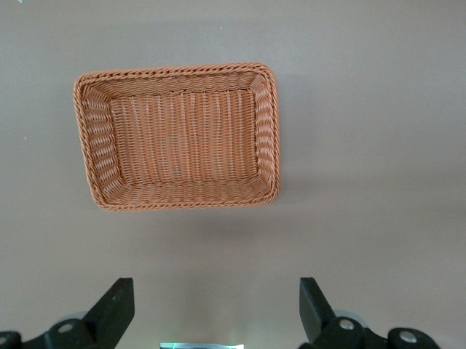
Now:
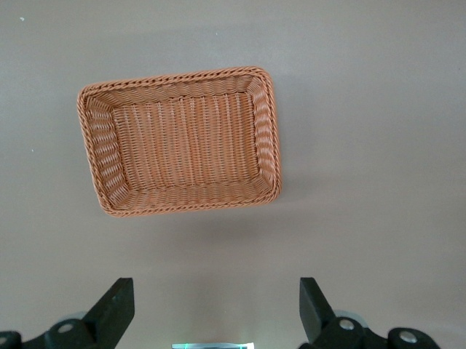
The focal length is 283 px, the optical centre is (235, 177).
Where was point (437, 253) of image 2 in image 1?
[433, 263]
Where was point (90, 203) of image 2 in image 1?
[83, 196]
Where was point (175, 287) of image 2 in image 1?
[166, 285]
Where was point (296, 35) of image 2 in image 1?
[303, 34]
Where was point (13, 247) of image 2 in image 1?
[1, 237]
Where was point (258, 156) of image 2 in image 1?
[258, 156]
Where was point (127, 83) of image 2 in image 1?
[126, 74]
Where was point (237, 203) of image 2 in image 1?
[234, 203]
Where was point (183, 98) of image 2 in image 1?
[183, 92]
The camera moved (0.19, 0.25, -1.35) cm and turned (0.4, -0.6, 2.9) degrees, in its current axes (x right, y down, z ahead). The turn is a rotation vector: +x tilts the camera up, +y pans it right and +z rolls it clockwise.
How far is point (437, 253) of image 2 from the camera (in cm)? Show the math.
Match in image 1: (433, 263)
Lens distortion: small
With the camera's turn undone = (433, 263) rotated by (-0.4, 0.6, -2.9) degrees = (442, 256)
Disparity in x = 442 − 437 = 5 px, too small to triangulate
Estimated depth ≈ 60.6 cm
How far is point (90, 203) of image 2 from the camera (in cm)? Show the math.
Match in image 1: (83, 196)
Lens distortion: small
With the camera's turn undone = (83, 196) rotated by (-0.4, 0.6, -2.9) degrees = (88, 205)
Disparity in x = 88 − 90 = -2 px, too small to triangulate
Estimated depth ≈ 59.3 cm
